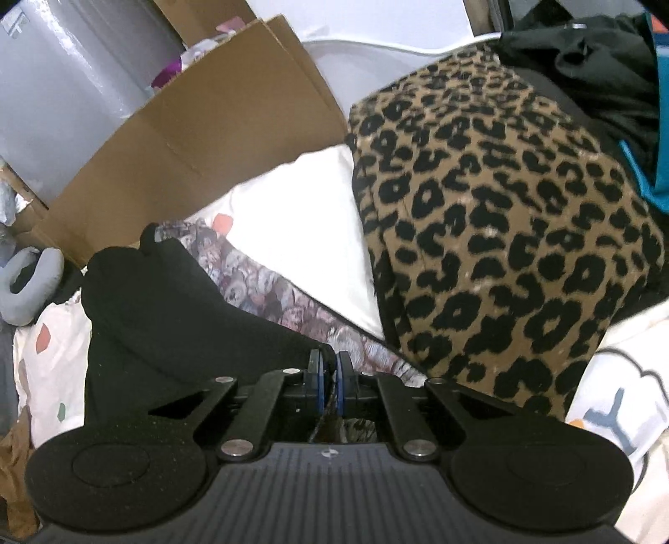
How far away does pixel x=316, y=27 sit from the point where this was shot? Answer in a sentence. Relative to the camera, pixel x=316, y=27 sits at a depth of 27.0 cm.
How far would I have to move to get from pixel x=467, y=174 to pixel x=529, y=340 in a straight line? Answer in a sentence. A straight line from pixel x=467, y=174 to pixel x=529, y=340 would be 10.6 cm long.
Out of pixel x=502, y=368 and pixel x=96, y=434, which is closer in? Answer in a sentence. When pixel x=502, y=368 and pixel x=96, y=434 are compared by distance to the camera, the closer is pixel x=96, y=434.
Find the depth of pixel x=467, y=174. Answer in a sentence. Measured from the camera, pixel x=467, y=174 is 17.3 cm away.
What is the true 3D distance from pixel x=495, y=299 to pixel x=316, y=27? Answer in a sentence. As the crow flies, pixel x=495, y=299 to pixel x=316, y=27 is 34.4 cm.
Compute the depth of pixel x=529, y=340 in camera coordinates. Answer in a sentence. Measured from the camera, pixel x=529, y=340 is 14.2 cm away.
